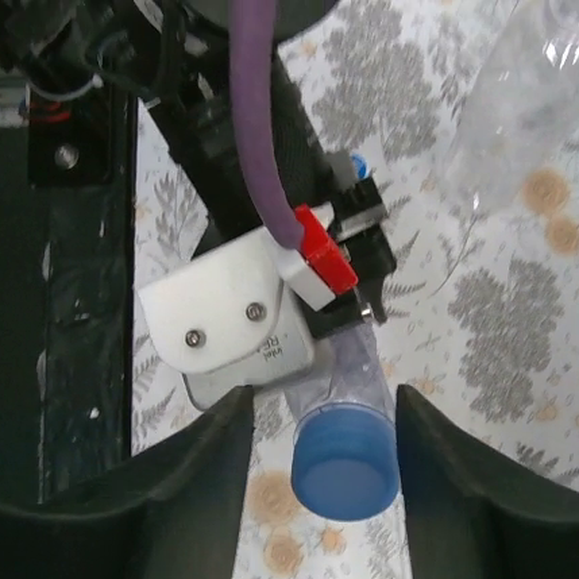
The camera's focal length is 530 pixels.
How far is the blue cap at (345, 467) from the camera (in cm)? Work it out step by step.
Actual size ≈ 3.4 cm
Edge pixels: (345, 404), (345, 520)
Size in pixels = 520 − 404 = 116 px
Distance from the camera = focal length × actual size / size in pixels = 530 × 3.4 / 116 = 15.5 cm
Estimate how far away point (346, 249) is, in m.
0.196
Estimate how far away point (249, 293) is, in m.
0.150
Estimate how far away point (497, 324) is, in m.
0.417
